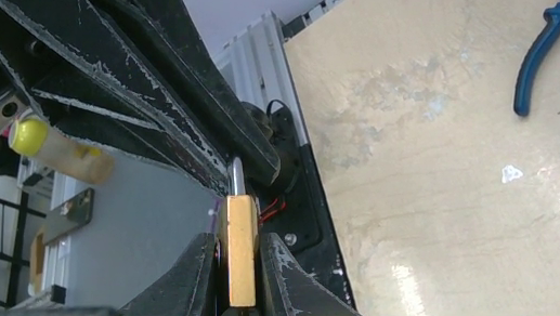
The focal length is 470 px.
Input: From the camera's point of view, how much farther is the surface at (x=282, y=225) than the surface at (x=94, y=40)?
[a] 437 mm [b] 227 mm
Output: a
Input: What distance is the surface at (x=387, y=304) from the camera at?
[a] 960 mm [b] 451 mm
Output: b
Input: Determine whether the surface at (x=404, y=24) is positioned farther from the camera than the surface at (x=483, y=158).
[a] Yes [b] No
Output: a
Input: Tell me the distance between the surface at (x=404, y=24) and the surface at (x=483, y=158).
[a] 415 mm [b] 206 mm
Output: b
Input: In terms of depth, which comes first from the camera: the surface at (x=450, y=196) or the surface at (x=60, y=222)?
[a] the surface at (x=450, y=196) [b] the surface at (x=60, y=222)
Output: a
